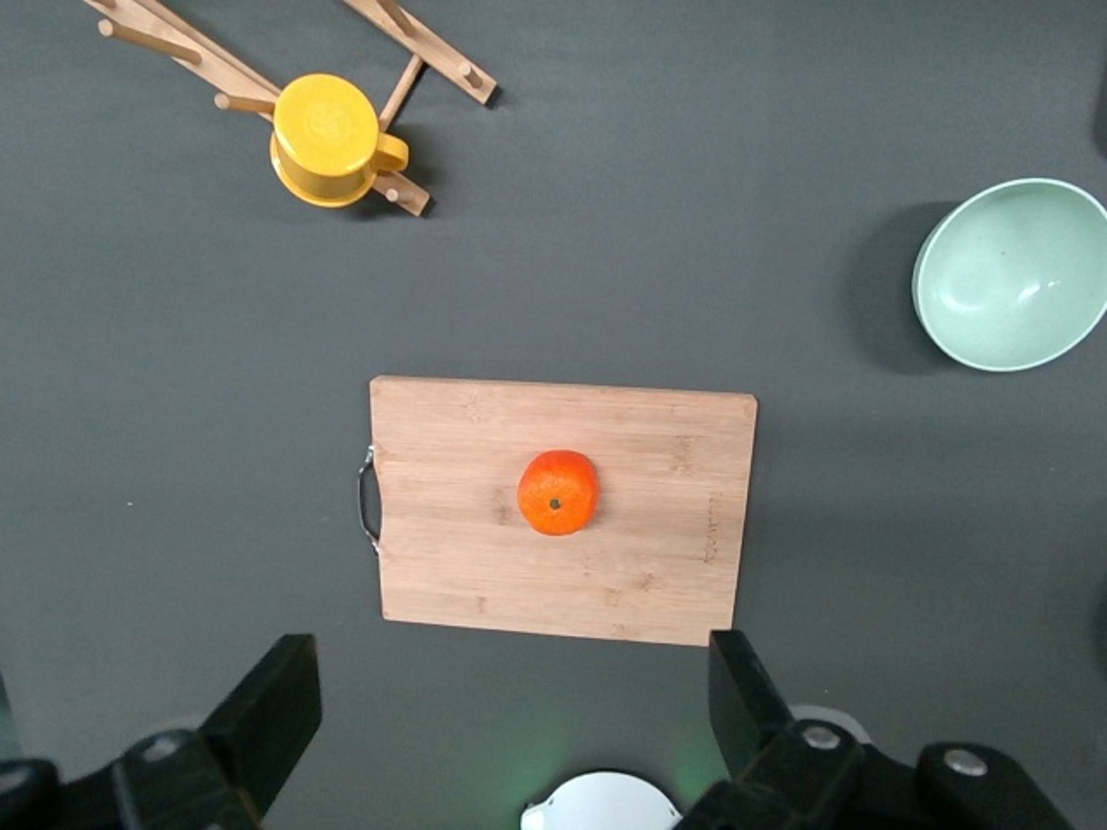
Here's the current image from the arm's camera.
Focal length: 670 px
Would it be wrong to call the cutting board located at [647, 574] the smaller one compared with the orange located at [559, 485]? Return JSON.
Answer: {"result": "yes"}
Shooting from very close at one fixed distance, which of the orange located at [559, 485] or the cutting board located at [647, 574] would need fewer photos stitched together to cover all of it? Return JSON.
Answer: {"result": "the orange"}
